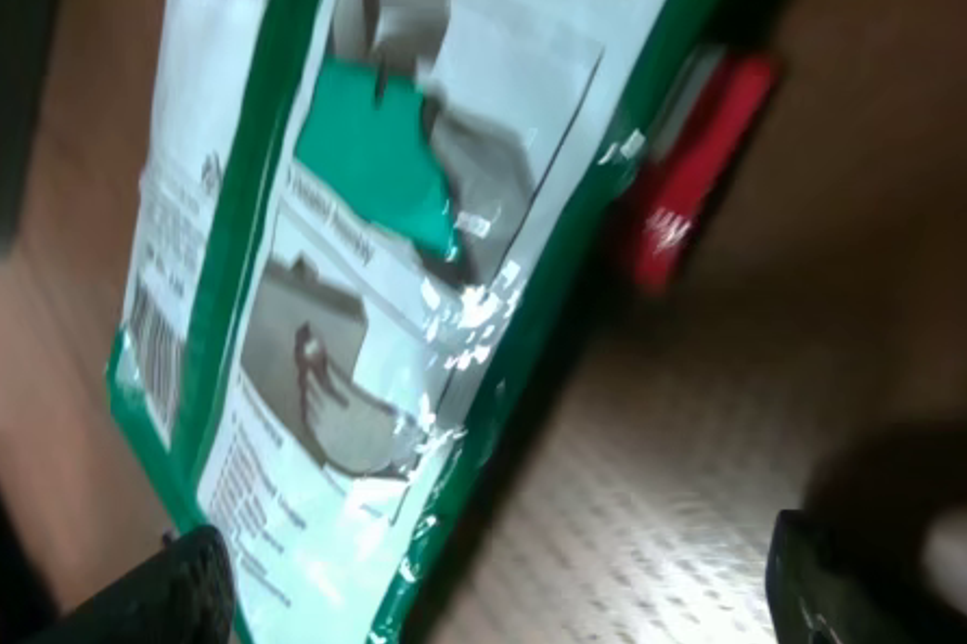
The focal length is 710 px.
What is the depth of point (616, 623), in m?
0.121
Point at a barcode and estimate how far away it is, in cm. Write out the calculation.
Pixel: (157, 341)
Opposite edges: (140, 286), (176, 409)
Size in pixels = √((176 − 140)² + (409 − 286)²) = 128 px
True size ≈ 3.6 cm
Distance = focal length × true size / size in pixels = 710 × 3.6 / 128 = 20.0 cm
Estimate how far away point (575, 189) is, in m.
0.092
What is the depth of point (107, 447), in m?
0.260
